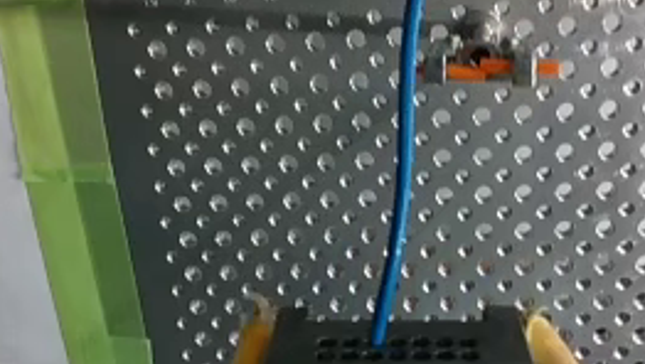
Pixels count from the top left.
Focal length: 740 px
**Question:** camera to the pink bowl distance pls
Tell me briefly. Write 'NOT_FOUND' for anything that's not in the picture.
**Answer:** NOT_FOUND

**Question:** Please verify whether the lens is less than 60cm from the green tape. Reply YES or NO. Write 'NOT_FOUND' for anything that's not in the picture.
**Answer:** YES

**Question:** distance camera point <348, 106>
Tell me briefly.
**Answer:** That's 37.4cm.

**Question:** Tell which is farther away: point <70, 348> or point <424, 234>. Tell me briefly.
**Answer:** Point <70, 348> is more distant.

